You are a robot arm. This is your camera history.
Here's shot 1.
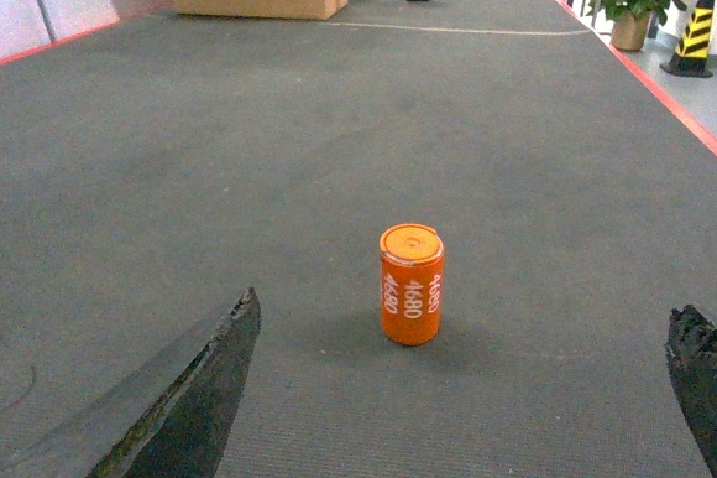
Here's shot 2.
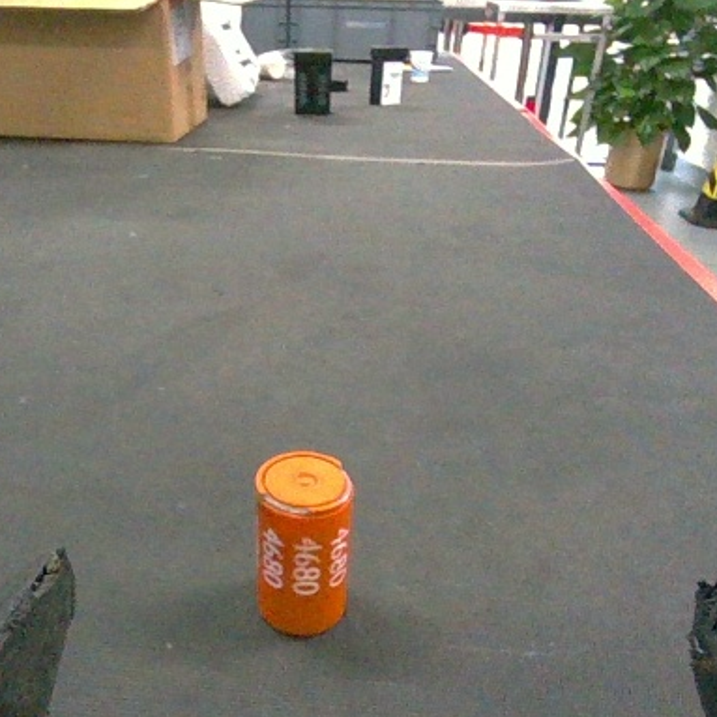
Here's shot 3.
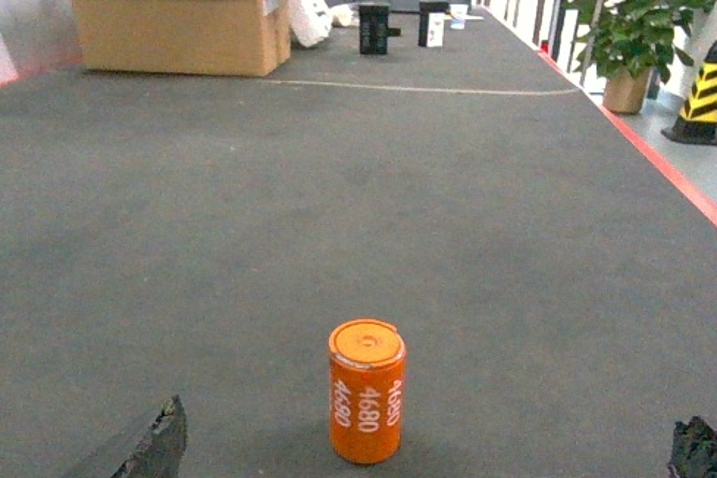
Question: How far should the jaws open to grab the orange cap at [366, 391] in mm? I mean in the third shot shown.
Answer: 43

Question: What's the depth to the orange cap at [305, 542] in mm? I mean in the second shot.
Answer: 335

